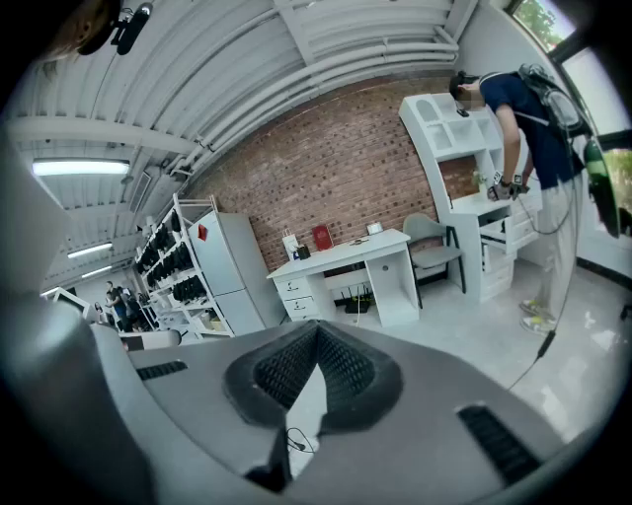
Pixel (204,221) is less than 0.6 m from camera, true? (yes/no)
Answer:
no
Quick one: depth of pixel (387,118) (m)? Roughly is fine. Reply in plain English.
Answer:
1.2 m.
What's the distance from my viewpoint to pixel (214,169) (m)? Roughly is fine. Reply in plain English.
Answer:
Approximately 1.9 m.
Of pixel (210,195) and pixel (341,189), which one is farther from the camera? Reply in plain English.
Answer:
Pixel (210,195) is further.
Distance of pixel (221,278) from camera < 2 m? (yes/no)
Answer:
yes
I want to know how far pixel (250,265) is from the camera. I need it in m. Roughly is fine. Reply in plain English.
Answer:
1.6 m or so.
